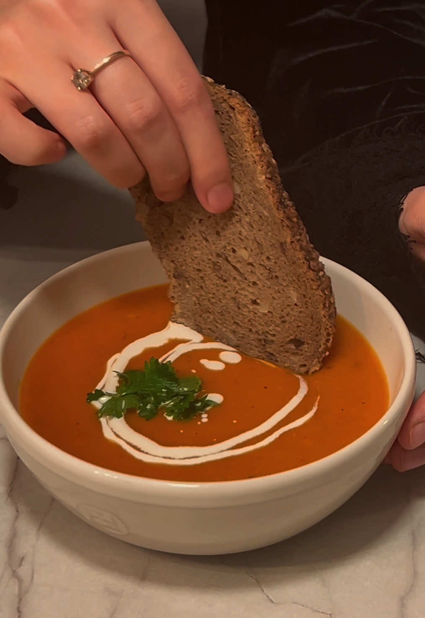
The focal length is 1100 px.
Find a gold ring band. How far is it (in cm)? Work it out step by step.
Pixel: (89, 76)
Opposite edges: (73, 84), (126, 50)
Size in the image = sqrt((126 - 73)^2 + (84 - 50)^2) = 63 px
Physical size: about 2.2 cm
Distance = focal length * physical size / size in the image = 1100 * 2.2 / 63 = 38.4 cm
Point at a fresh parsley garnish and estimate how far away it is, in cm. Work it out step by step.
Pixel: (154, 394)
Opposite edges: (87, 395), (214, 401)
Size in the image = sqrt((214 - 87)^2 + (401 - 395)^2) = 127 px
Physical size: about 4.7 cm
Distance = focal length * physical size / size in the image = 1100 * 4.7 / 127 = 40.7 cm
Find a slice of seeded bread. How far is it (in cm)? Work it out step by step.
Pixel: (244, 254)
Opposite edges: (207, 82), (289, 368)
Size in the image = sqrt((289 - 207)^2 + (368 - 82)^2) = 298 px
Physical size: about 11.5 cm
Distance = focal length * physical size / size in the image = 1100 * 11.5 / 298 = 42.4 cm
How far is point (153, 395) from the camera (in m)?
0.402
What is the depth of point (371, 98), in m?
0.544
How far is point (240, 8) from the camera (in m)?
0.559
